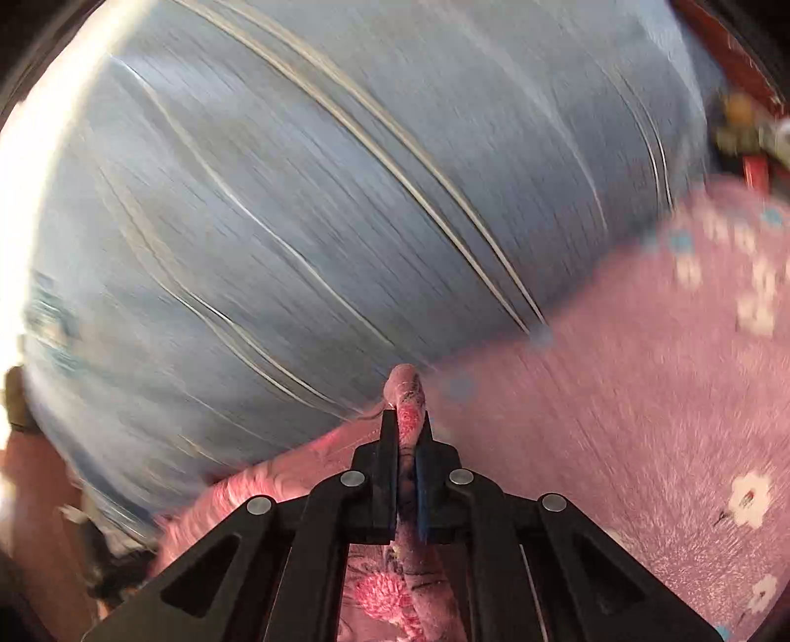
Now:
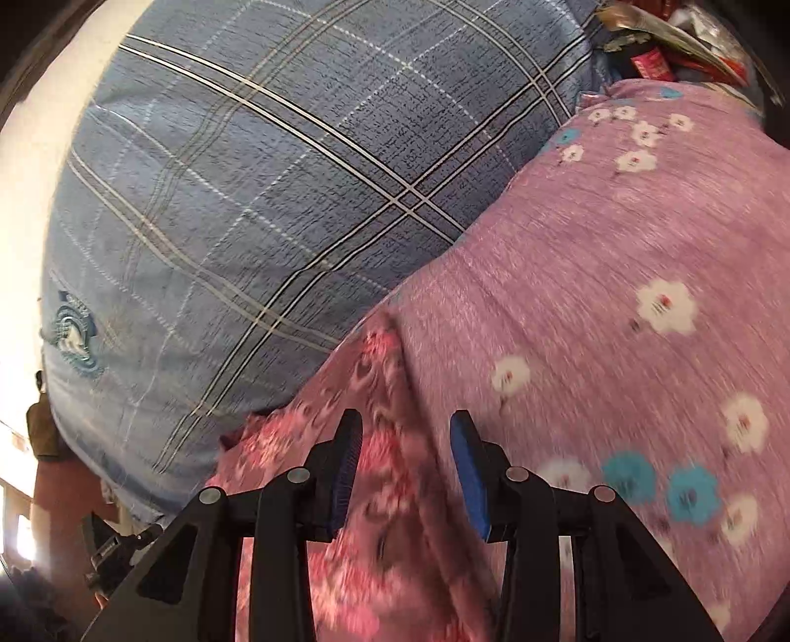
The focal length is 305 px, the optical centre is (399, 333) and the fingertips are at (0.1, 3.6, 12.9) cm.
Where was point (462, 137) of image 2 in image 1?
[576, 208]
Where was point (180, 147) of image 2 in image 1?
[203, 133]
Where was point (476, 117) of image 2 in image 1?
[597, 189]
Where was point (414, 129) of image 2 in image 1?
[530, 189]
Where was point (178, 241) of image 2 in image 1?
[182, 262]
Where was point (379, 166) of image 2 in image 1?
[473, 220]
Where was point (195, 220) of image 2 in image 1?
[208, 239]
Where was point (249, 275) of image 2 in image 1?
[272, 331]
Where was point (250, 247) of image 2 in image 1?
[280, 297]
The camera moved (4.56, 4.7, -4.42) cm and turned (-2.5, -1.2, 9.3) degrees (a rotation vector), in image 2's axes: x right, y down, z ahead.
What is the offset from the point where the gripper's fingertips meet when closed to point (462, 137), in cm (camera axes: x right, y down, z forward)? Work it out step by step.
Match in image 1: (576, 208)
Lens distortion: too large to triangulate
Estimated depth: about 18.1 cm
Right of the camera: about 4.5 cm
Down from the camera: about -14.0 cm
Offset = (right, down, depth) - fingertips = (4.5, -14.0, 18.1) - (0.1, 3.6, 12.9) = (4.4, -17.6, 5.2) cm
Between the fingers? no
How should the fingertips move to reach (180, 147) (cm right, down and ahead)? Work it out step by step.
Match in image 1: (203, 133)
Lens distortion: too large to triangulate
Estimated depth: about 15.6 cm
Right of the camera: about -16.9 cm
Down from the camera: about -14.4 cm
Offset = (right, down, depth) - fingertips = (-16.9, -14.4, 15.6) - (0.1, 3.6, 12.9) = (-17.0, -18.0, 2.7) cm
Between the fingers? no
